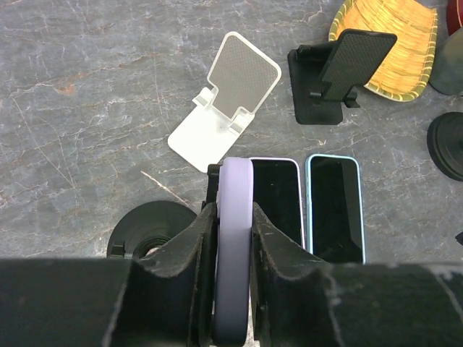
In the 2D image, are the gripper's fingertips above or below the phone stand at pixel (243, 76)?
Below.
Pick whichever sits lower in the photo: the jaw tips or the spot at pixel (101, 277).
The spot at pixel (101, 277).
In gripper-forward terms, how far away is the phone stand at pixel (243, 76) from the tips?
Approx. 17.5 cm.
